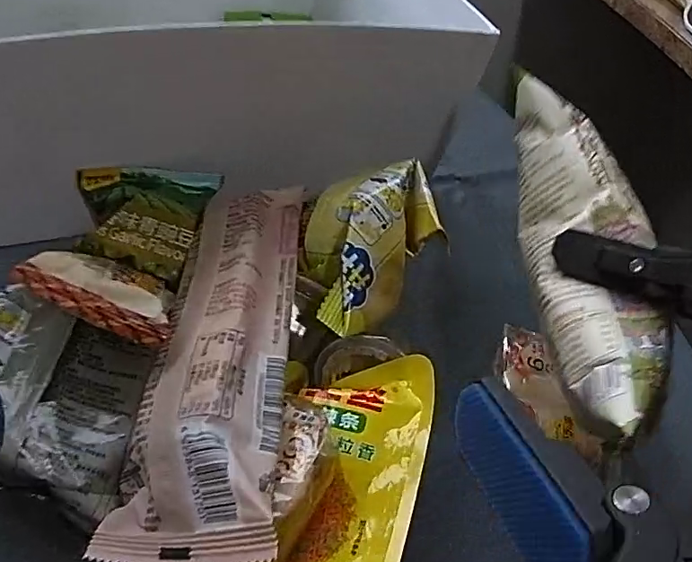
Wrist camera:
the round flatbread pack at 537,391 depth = 27.1 cm
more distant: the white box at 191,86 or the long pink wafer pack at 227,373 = The white box
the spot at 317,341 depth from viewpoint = 23.3 cm
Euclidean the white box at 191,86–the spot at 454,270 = 18.8 cm
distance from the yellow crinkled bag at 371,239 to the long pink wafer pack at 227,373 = 8.8 cm
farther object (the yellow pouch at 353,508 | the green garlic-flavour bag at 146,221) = The green garlic-flavour bag
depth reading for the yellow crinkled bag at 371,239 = 23.1 cm
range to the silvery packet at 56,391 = 18.0 cm
